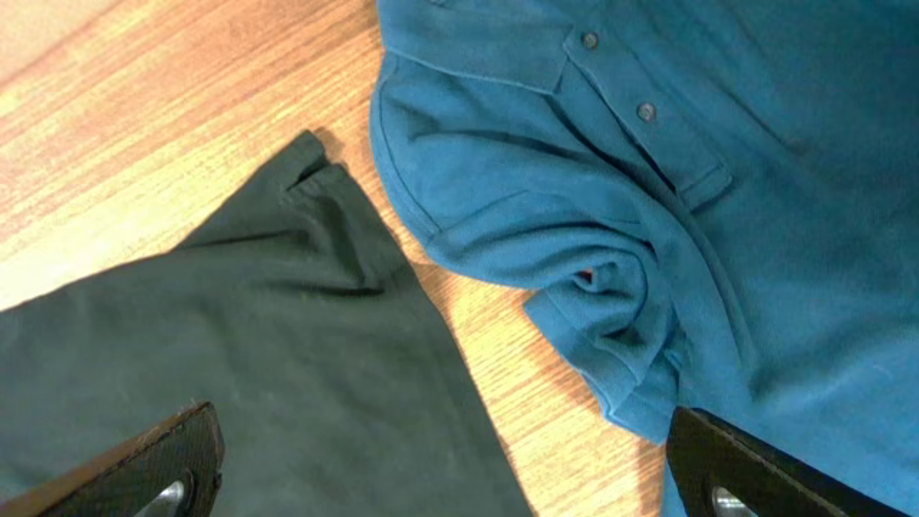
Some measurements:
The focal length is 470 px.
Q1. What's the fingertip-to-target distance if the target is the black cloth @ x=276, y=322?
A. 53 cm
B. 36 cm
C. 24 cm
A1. C

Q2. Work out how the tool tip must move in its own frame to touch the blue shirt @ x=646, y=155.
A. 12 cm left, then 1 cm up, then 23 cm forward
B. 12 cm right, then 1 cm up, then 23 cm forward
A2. B

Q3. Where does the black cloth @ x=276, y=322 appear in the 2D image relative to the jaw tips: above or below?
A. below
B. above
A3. B

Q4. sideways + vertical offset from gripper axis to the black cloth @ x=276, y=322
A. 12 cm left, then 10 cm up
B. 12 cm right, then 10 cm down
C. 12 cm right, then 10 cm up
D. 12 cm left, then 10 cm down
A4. D

